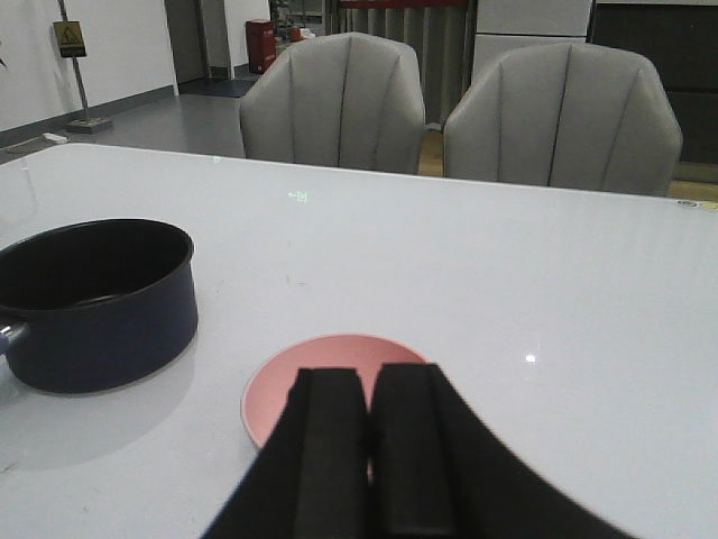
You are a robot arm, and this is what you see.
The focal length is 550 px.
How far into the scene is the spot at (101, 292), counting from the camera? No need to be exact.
57 centimetres

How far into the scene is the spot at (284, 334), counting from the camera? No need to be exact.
52 centimetres

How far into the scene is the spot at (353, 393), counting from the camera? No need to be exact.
10 centimetres

